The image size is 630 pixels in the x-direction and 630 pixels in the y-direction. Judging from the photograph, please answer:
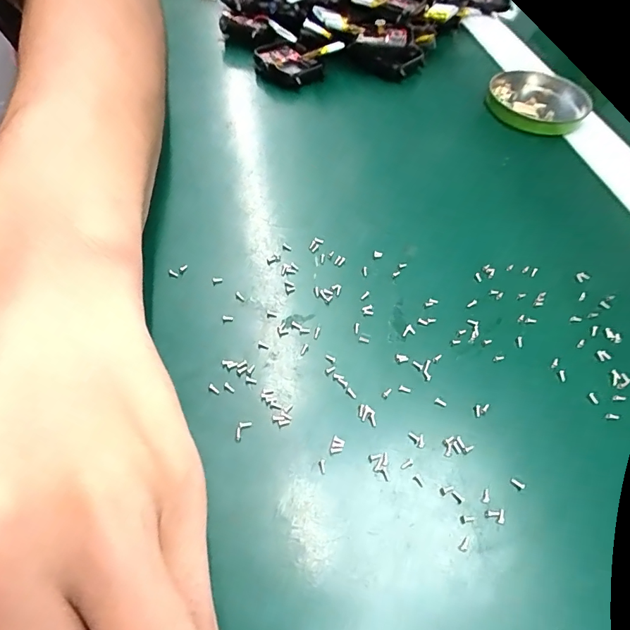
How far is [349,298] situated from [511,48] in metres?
0.451

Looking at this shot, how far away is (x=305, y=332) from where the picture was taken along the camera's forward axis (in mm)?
182

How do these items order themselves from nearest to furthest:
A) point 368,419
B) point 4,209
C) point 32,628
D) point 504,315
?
1. point 32,628
2. point 4,209
3. point 368,419
4. point 504,315

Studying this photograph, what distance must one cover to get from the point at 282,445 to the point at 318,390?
2.6 centimetres

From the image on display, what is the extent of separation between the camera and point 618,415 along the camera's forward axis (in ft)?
0.550

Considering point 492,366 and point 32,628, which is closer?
point 32,628

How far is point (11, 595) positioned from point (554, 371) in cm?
18.5

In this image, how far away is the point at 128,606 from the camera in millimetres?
78

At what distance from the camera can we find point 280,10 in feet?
1.054

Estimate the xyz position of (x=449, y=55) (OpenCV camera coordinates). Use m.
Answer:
(0.108, -0.207, 0.343)

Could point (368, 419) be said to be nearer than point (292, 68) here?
Yes

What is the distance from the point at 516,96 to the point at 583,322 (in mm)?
196

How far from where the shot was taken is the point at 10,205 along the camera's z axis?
13.1 cm

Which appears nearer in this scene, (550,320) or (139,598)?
(139,598)

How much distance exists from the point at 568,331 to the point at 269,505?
0.488ft

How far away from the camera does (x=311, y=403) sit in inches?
6.66

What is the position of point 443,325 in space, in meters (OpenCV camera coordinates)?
(0.056, 0.004, 0.188)

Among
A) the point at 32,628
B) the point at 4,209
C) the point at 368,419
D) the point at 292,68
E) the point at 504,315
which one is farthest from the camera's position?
the point at 292,68

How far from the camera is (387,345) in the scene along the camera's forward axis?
182mm

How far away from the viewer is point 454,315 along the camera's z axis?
19.1 cm

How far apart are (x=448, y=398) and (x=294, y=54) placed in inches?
10.46

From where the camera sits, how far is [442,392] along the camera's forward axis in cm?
16.9

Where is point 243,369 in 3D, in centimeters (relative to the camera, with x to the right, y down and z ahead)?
(-2.8, 2.1, 17.0)
